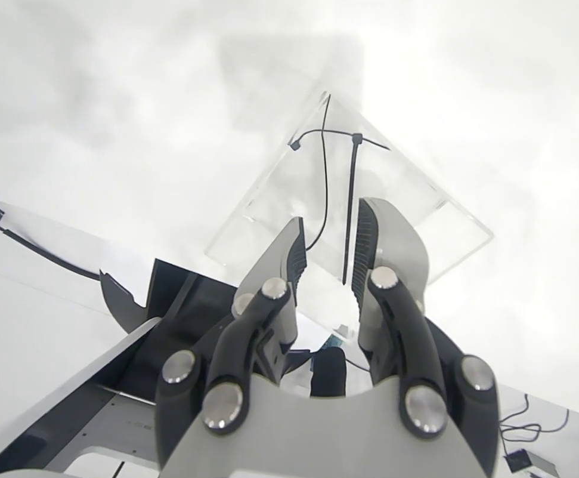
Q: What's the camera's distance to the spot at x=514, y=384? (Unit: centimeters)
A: 20 cm
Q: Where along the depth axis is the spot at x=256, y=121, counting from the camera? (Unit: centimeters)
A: 14 cm
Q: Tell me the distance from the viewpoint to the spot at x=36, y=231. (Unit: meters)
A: 1.15 m
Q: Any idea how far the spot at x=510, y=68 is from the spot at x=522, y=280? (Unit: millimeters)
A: 130 mm
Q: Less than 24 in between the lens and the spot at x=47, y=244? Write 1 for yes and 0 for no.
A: 0
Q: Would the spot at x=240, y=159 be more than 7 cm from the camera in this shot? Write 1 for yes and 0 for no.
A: 1
